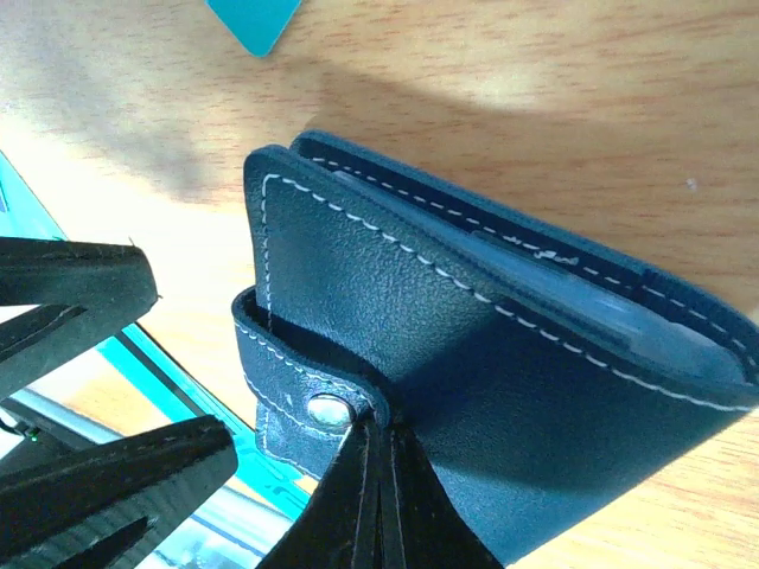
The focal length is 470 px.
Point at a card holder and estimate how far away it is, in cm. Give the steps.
Position in the image: (388, 305)
Edges: (256, 282), (679, 455)
Size in the image = sqrt((679 - 256)**2 + (455 - 282)**2) = 457 px
Real size ~ 7.4 cm
Distance = focal length * real size / size in the image = 470 * 7.4 / 457 = 7.6 cm
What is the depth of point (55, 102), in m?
0.109
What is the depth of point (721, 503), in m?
0.088
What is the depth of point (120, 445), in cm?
6.5
